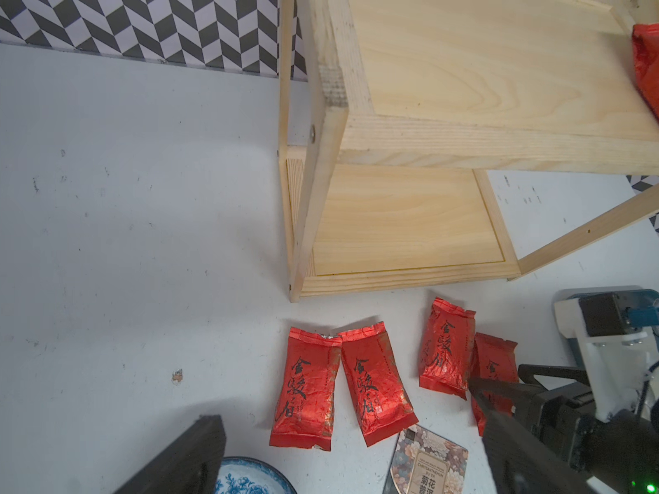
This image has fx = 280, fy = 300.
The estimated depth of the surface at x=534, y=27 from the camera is 8 inches.
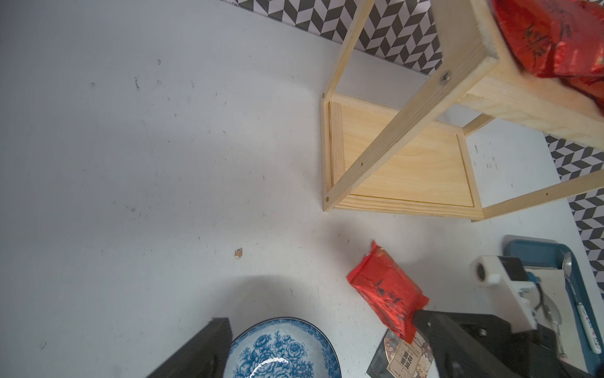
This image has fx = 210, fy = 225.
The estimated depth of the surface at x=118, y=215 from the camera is 9 inches.
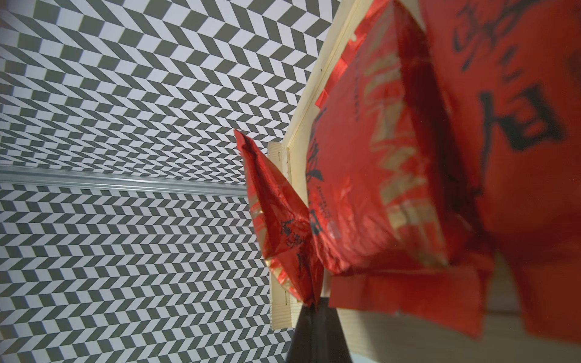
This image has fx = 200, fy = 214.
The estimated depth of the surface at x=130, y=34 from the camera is 12 inches.
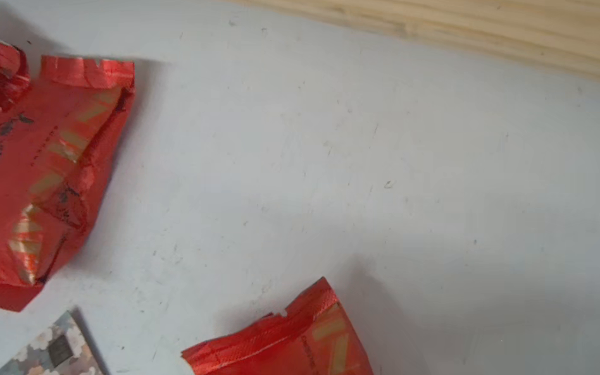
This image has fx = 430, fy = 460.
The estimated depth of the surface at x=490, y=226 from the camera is 6 inches.
